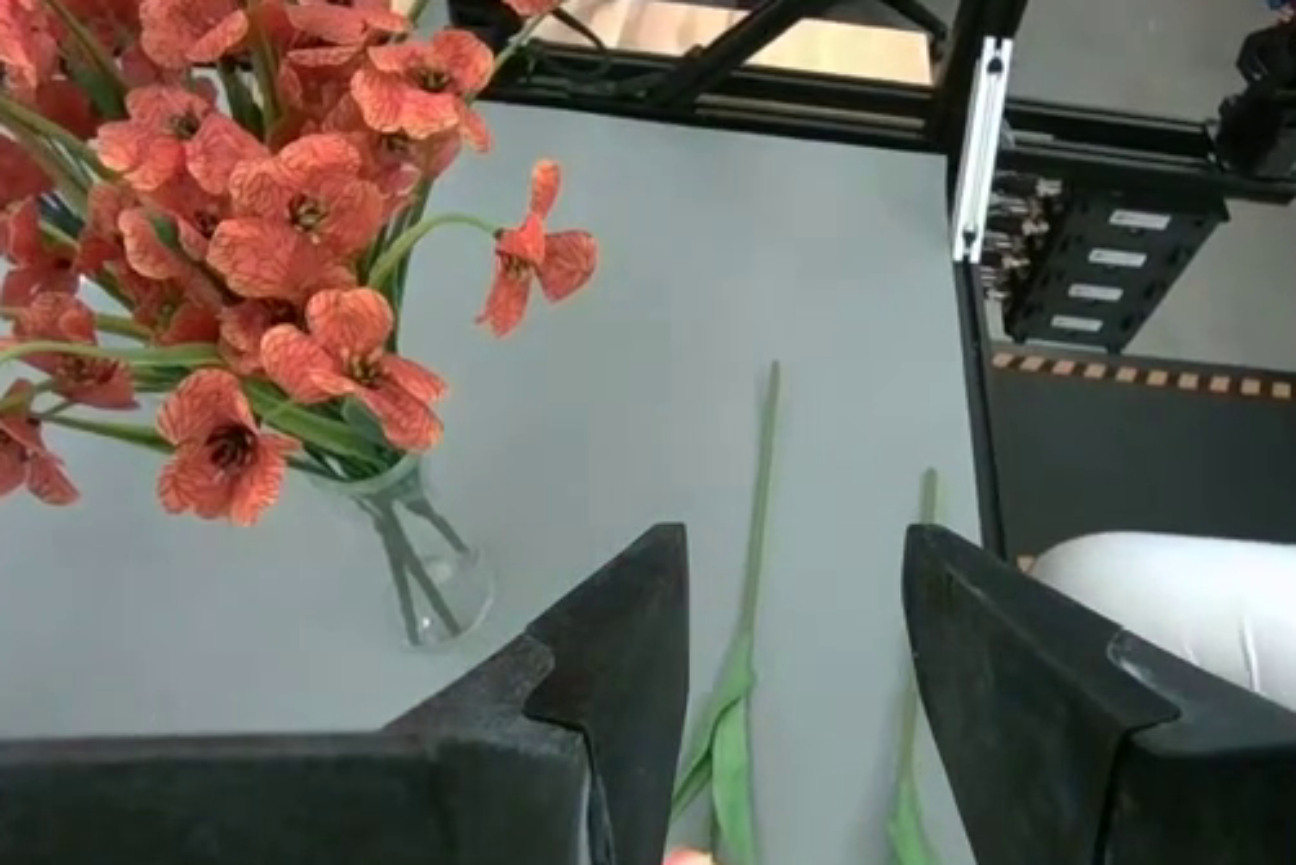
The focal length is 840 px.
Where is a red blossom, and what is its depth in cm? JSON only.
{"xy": [553, 259], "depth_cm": 17.8}
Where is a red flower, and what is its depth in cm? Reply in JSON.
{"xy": [326, 362], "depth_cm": 17.8}
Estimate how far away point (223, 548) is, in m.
0.43
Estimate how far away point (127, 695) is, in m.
0.39
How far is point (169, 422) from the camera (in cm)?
16.4
